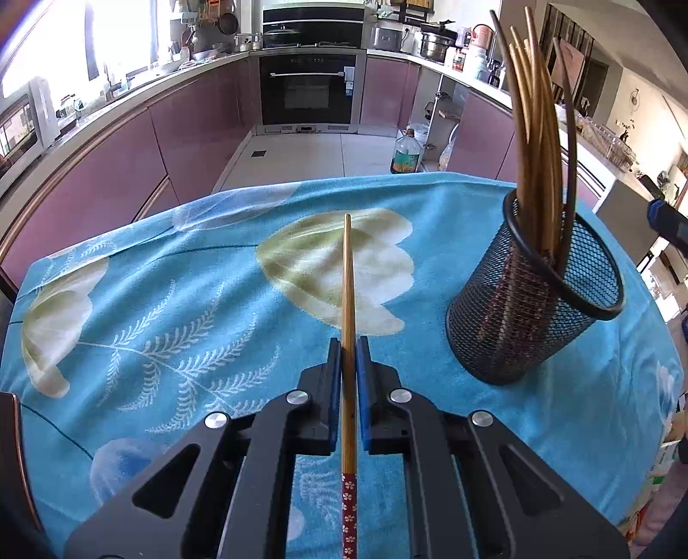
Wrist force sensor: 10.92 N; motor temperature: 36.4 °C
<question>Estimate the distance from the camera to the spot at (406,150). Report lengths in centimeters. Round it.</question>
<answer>150 cm</answer>
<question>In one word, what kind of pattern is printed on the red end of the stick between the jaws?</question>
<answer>Floral</answer>
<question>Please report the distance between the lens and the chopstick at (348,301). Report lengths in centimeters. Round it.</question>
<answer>14 cm</answer>
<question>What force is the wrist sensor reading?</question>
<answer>10.92 N</answer>
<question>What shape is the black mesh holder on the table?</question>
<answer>It is a round, open-topped cylinder.</answer>
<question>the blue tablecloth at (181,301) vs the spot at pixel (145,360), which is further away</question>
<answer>The blue tablecloth at (181,301)</answer>
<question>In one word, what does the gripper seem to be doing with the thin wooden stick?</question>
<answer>Grasping</answer>
